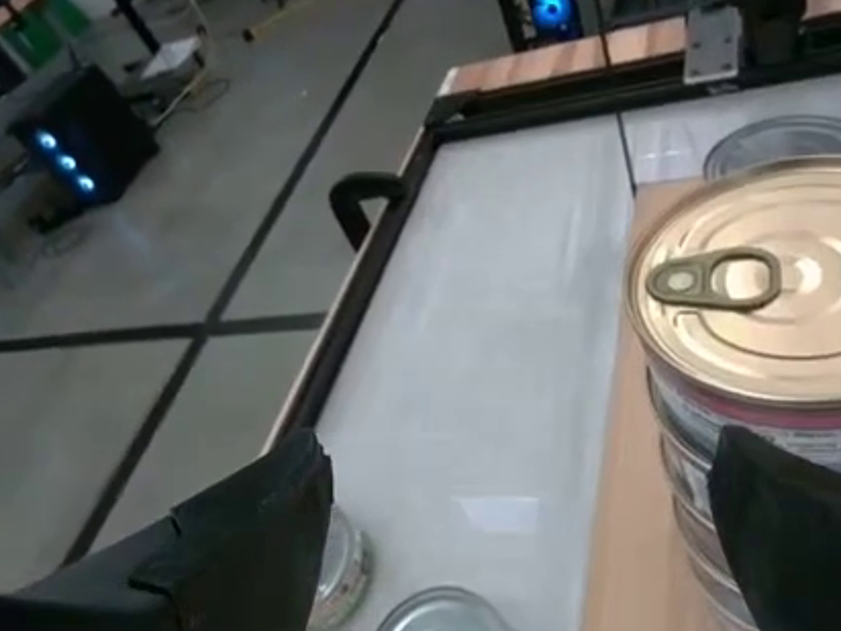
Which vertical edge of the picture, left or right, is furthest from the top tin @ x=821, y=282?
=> left
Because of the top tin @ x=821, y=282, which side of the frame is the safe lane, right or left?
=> left
